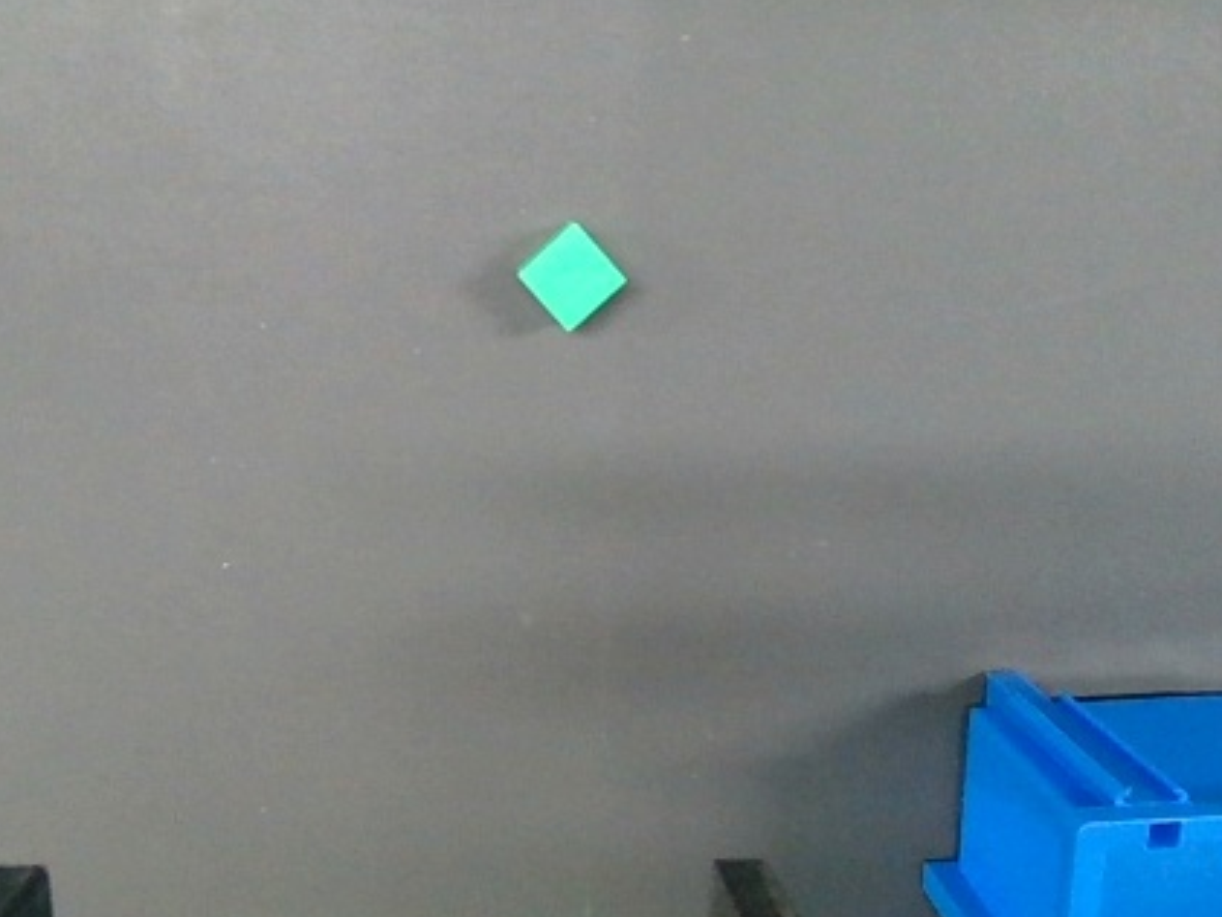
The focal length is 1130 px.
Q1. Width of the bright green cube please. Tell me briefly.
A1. Approximately 3.6 centimeters.

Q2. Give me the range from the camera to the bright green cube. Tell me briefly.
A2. Around 53.3 centimeters.

